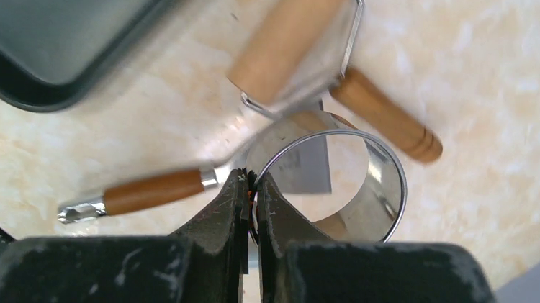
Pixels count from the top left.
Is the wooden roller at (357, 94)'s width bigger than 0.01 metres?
Yes
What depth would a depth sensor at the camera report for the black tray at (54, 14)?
0.216 metres
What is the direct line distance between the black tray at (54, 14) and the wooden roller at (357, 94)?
0.224 metres
